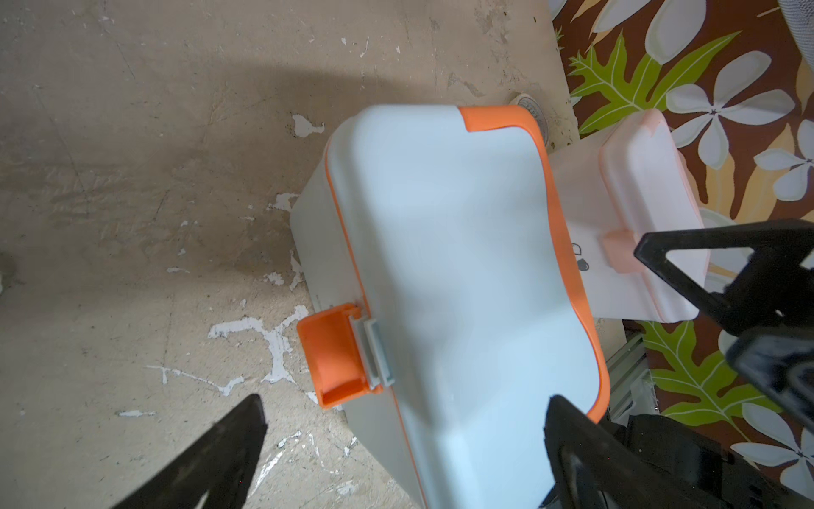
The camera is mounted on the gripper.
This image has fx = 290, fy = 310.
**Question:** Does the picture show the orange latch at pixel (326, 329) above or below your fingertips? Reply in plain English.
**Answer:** In the picture, the orange latch at pixel (326, 329) is above the fingertips.

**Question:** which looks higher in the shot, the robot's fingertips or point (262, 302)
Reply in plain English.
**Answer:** Point (262, 302) is higher in the shot.

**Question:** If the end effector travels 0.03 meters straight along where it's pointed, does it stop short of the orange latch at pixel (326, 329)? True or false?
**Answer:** true

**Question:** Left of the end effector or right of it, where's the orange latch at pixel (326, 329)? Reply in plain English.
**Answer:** To center on the orange latch at pixel (326, 329), the arm must translate left.

